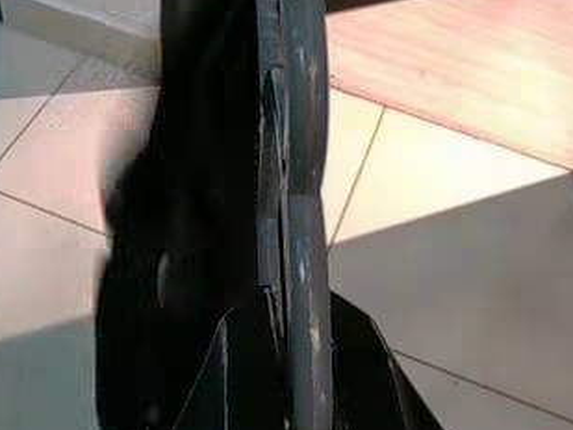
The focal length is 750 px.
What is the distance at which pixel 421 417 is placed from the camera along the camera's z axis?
82 mm

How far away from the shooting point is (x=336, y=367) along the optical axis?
0.078 meters

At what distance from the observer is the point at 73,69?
129.4 centimetres

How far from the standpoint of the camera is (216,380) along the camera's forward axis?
0.078 meters

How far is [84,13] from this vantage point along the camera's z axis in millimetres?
1248

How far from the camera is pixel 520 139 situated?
130.4 centimetres

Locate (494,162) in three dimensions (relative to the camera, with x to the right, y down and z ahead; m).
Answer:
(0.337, -0.087, 1.268)

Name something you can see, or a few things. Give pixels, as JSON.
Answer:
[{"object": "grey hanger", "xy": [299, 108]}]

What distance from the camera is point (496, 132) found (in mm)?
1310

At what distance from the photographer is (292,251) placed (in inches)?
3.21

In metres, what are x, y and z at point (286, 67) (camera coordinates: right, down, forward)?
(0.000, -0.015, 0.078)
